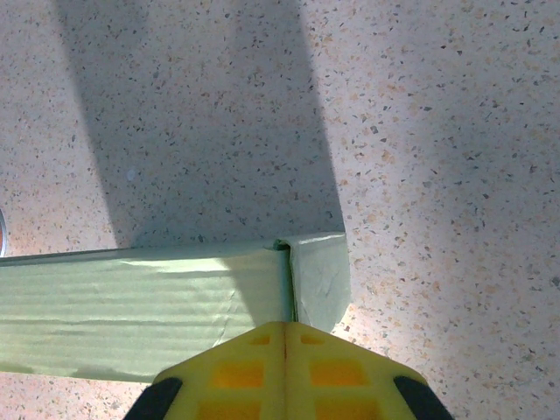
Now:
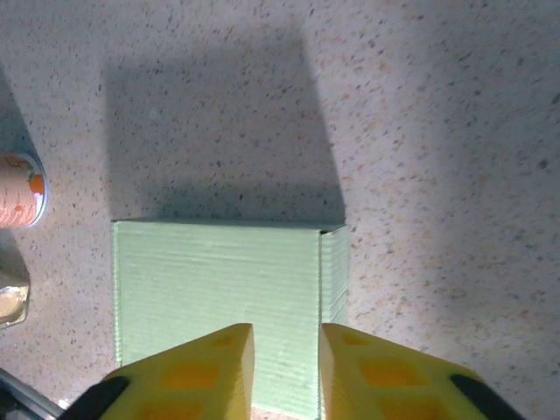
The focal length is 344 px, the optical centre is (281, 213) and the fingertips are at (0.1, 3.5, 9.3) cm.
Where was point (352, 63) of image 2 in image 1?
[352, 148]
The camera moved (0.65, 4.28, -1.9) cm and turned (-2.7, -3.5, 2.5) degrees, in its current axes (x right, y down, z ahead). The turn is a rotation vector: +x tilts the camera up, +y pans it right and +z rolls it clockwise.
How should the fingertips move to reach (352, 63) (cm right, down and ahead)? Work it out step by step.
Same point in image 1: (352, 148)
Lens distortion: small
Corrected for the turn = (352, 148) rotated by (2.7, 3.5, -2.5) degrees = (372, 126)
Shift in y = 126 - 63 = 63 px
Pixels from centre = 126 - 213 = -87 px
Depth = (focal length * move down - pixels from centre * move ahead) / shift = (344 * 4.28 - (-87) * (-1.9)) / 63 = (1472.32 - 165.3) / 63 = 1307.02 / 63 = 20.7 cm
Right of the camera = (x - centre x) * depth / focal length = (352 - 281) * 20.7 / 344 = 4.3 cm
Down from the camera = (y - centre y) * depth / focal length = (63 - 213) * 20.7 / 344 = -9.0 cm
From the fingertips = (right, down, depth) - fingertips = (4.3, -9.0, 20.7) - (0.1, 3.5, 9.3) = (4.2, -12.5, 11.4) cm
Is that point where the fingertips would close? no
